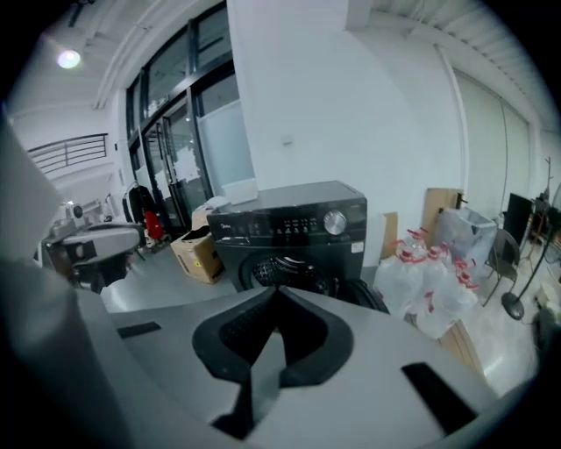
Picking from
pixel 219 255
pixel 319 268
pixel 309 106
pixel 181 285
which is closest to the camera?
pixel 319 268

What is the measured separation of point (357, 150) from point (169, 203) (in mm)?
3189

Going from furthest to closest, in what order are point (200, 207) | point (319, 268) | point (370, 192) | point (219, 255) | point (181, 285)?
point (200, 207)
point (181, 285)
point (370, 192)
point (219, 255)
point (319, 268)

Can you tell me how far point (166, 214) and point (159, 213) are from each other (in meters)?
0.144

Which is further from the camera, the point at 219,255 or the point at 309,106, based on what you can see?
the point at 309,106

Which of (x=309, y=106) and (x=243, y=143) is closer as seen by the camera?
(x=309, y=106)

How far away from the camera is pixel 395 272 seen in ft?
1.834

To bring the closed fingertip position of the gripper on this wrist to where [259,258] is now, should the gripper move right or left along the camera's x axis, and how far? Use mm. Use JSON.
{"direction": "left", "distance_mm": 80}

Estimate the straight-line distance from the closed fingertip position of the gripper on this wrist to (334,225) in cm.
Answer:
30.7

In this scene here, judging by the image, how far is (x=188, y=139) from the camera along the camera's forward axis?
5.304 feet

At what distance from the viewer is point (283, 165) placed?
3.983 ft

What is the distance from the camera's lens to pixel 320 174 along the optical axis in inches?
46.02

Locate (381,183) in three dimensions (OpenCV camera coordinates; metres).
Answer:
(0.944, -0.366, 1.041)

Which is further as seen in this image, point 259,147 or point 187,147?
point 187,147

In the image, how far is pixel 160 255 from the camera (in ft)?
6.687

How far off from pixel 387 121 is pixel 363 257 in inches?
50.09

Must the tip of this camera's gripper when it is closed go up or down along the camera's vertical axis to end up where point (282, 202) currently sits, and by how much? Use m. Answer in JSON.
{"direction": "up", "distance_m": 0.124}

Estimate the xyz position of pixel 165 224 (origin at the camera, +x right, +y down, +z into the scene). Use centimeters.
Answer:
(-260.8, 5.2, 241.0)

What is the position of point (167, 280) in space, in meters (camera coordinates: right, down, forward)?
(-1.551, 0.788, 1.393)

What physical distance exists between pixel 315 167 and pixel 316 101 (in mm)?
616

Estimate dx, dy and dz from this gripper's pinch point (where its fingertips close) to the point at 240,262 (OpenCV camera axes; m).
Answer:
(-0.170, 0.122, 0.443)

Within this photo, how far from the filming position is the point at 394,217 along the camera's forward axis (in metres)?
1.087

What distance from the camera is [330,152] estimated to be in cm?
106.4

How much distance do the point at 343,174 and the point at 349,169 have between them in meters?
0.074

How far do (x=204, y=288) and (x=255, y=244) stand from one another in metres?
1.234

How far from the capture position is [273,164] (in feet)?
4.045

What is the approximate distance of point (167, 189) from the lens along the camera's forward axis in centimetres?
205.4
